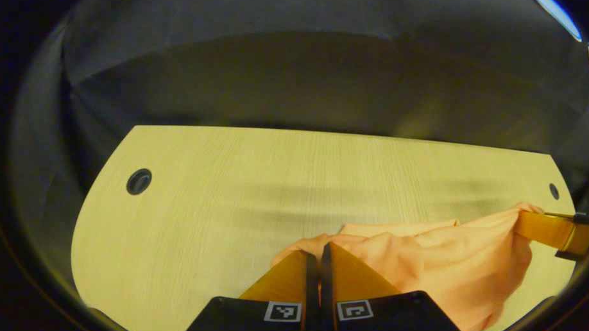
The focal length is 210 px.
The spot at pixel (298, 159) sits 11.7 in from the camera.
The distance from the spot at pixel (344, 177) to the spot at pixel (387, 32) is 8.6 in.
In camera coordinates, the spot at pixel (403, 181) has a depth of 10.4 in.
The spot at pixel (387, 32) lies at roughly 6.5 in from the camera.
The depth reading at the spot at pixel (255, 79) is 10.1 in.
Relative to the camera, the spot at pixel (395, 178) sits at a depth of 10.6 in.
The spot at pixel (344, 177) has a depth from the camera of 10.8 in.
